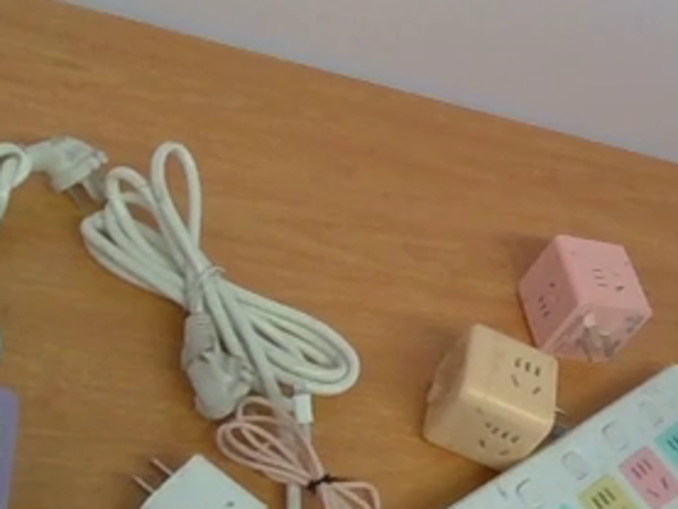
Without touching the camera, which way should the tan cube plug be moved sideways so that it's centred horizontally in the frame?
left

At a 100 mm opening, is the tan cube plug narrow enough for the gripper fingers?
yes

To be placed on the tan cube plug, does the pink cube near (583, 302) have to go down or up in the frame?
down

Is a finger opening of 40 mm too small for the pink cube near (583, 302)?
yes

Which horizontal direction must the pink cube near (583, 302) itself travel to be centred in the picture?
left

